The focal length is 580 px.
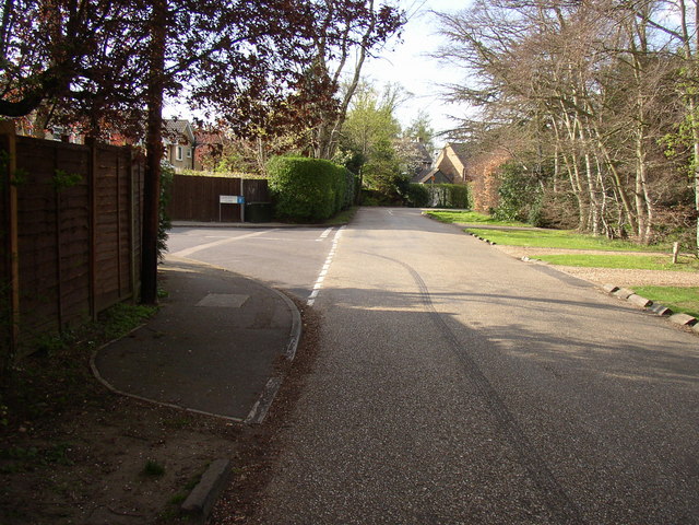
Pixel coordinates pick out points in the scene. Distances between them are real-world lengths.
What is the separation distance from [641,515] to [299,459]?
221 centimetres

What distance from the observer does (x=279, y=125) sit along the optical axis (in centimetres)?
727

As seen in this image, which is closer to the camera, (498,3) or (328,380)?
(328,380)

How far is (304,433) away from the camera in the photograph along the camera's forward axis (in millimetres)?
4598

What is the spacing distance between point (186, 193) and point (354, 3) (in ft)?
84.6

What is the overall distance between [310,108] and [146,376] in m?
3.94

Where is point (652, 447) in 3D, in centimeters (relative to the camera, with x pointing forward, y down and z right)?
(445, 143, 233)

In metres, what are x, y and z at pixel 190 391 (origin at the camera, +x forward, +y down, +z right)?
(5.34, 1.19, -1.47)

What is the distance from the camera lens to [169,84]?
5.70 m

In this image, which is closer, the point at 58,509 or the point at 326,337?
the point at 58,509

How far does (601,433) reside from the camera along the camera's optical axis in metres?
4.69

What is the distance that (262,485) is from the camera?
3.77 meters

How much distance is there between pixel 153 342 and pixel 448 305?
5.15 metres

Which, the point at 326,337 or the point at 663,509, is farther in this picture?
the point at 326,337

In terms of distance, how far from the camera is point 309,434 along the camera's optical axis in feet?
15.0

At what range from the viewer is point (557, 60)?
757 inches

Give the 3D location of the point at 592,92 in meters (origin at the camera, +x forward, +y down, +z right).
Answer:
(23.44, -6.89, 9.85)

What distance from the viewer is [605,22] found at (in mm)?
13914

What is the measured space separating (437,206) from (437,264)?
186ft

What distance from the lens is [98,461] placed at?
3.80 meters

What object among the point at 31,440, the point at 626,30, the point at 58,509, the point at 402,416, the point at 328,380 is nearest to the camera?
the point at 58,509

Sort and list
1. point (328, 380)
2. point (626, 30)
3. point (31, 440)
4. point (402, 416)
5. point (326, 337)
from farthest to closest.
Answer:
point (626, 30)
point (326, 337)
point (328, 380)
point (402, 416)
point (31, 440)

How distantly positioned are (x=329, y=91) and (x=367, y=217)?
34036mm
